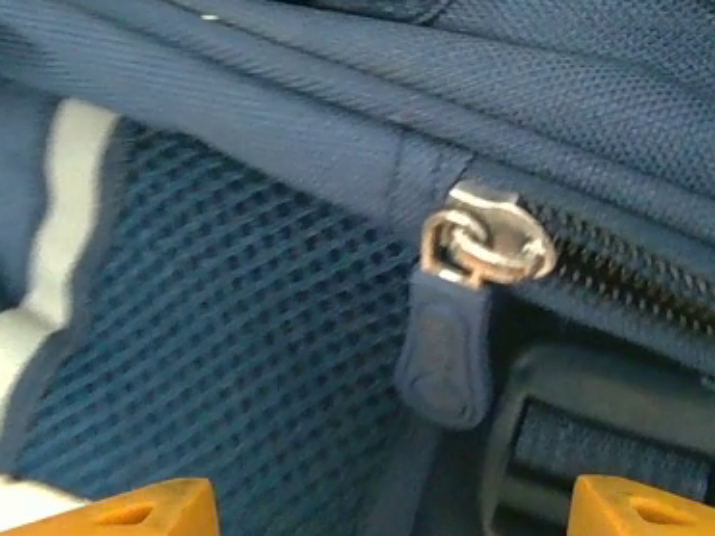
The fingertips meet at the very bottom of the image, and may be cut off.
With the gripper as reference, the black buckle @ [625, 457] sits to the right.
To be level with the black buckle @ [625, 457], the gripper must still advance 0.9 centimeters.
